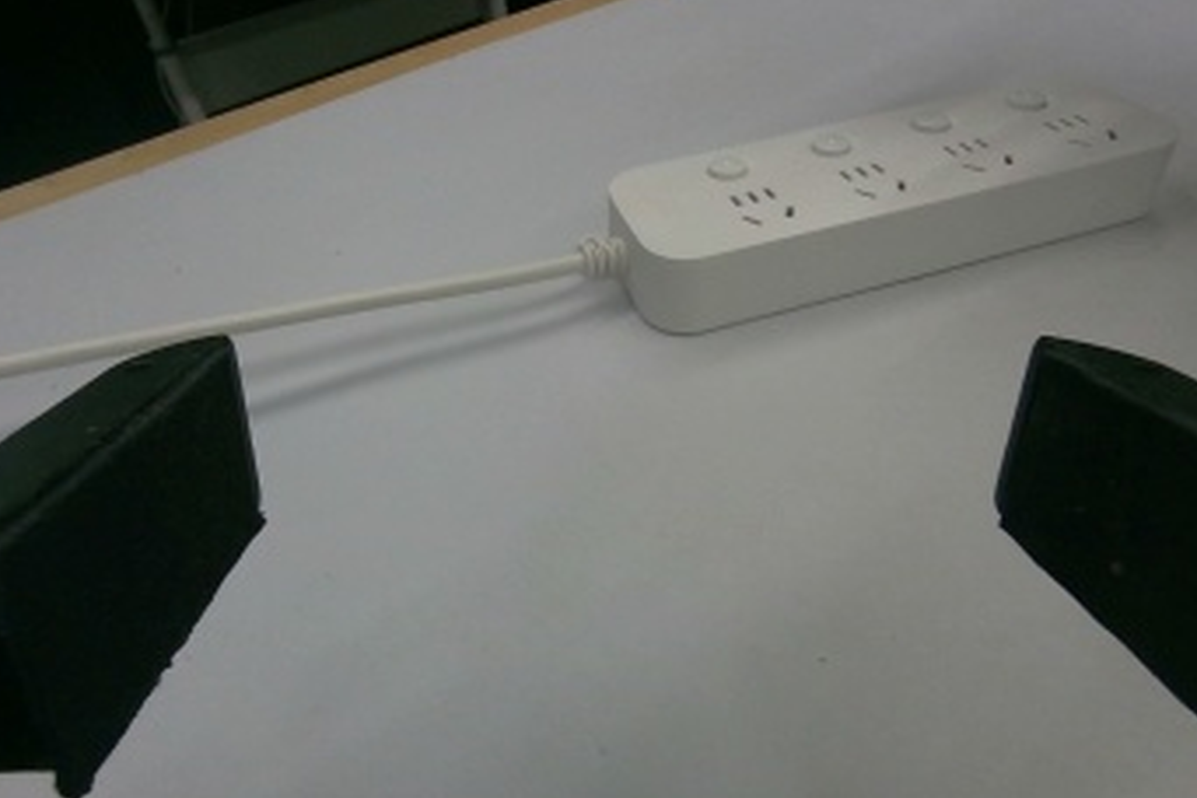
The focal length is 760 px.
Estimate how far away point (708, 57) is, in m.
0.452
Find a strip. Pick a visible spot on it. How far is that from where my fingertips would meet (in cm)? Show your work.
Where the fingertips would meet: pixel (607, 363), depth: about 10.8 cm
Strip: pixel (883, 194), depth: about 26.2 cm
Ahead = object depth - fingertip depth = 26.2 - 10.8 = 15.4 cm
Right of the fingertips: about 10.2 cm
Down from the fingertips: about -6.5 cm
Straight-line distance = sqrt(ahead^2 + right^2 + down^2) = sqrt(15.4^2 + 10.2^2 + (-6.5)^2) = 19.6 cm
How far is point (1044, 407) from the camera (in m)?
0.085
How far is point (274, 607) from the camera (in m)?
0.202
